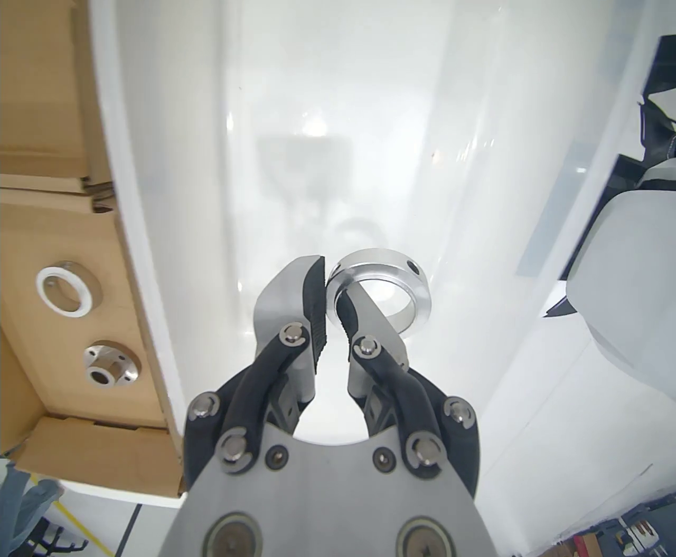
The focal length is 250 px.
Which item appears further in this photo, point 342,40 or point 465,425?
point 342,40

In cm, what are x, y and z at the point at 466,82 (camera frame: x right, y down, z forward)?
(9.0, -13.2, 15.8)

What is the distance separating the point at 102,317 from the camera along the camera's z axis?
0.747 ft

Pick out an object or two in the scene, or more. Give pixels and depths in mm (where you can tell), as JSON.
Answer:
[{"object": "flanged hub", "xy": [107, 367], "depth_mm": 232}, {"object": "matching collar", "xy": [65, 286], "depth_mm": 212}, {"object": "metal ring", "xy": [377, 258]}]

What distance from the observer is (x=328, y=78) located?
15.5cm

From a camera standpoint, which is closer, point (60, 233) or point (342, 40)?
point (342, 40)

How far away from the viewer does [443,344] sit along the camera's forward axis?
0.26m

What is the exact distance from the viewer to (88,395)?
10.82 inches

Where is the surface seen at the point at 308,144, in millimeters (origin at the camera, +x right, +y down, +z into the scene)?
(-14, -94, 171)

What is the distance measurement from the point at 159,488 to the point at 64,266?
25.0 centimetres

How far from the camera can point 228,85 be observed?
154 mm

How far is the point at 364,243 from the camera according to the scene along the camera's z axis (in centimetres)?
20.5

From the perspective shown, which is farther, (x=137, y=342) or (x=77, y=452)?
(x=77, y=452)

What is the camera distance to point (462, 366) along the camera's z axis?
0.27 meters

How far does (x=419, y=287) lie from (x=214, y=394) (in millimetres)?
93

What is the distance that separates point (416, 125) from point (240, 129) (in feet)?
0.39

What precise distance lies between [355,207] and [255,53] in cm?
11.5

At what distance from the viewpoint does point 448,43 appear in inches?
5.82
